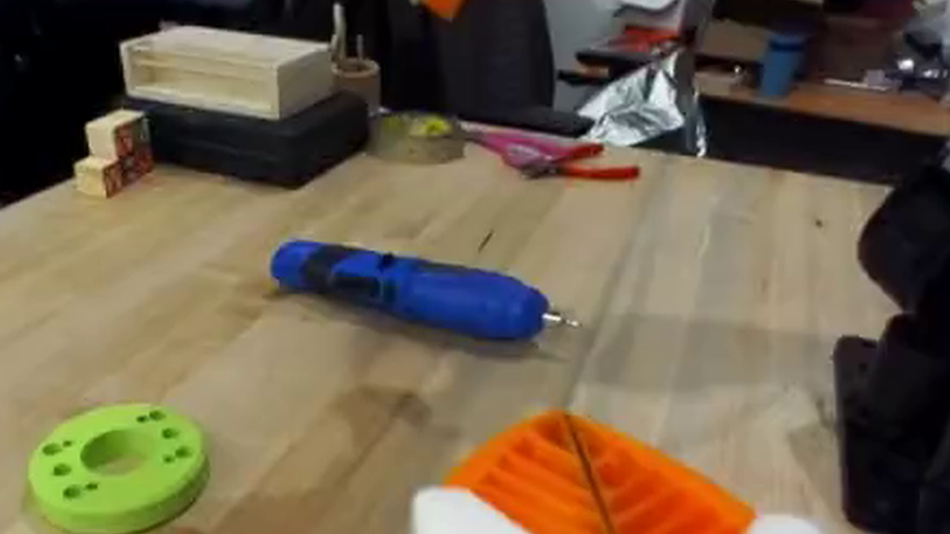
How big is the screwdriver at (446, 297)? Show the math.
Real size ≈ 22.9 cm
Edge pixels: (271, 262), (577, 323)
Apparent size = √((577 − 271)² + (323 − 262)²) = 312 px
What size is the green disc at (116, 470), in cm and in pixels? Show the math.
Real size ≈ 8.4 cm
Edge pixels: (32, 487), (204, 453)
Apparent size = √((204 − 32)² + (487 − 453)²) = 175 px
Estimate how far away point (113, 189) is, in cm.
75.7
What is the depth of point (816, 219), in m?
0.757
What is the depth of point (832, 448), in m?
0.462
